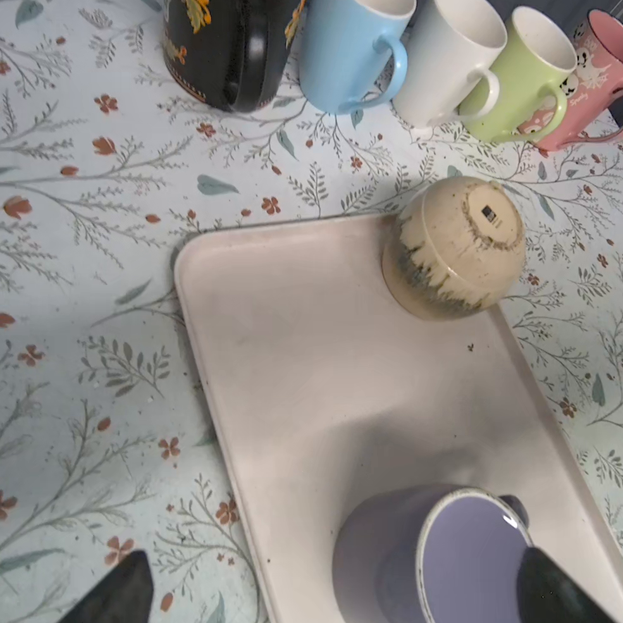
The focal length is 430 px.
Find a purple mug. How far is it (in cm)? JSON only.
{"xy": [436, 581], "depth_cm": 18.3}
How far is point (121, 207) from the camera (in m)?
0.302
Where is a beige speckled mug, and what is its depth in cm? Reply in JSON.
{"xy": [451, 246], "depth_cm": 29.6}
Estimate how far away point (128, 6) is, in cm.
37.5
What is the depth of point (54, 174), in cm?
29.2
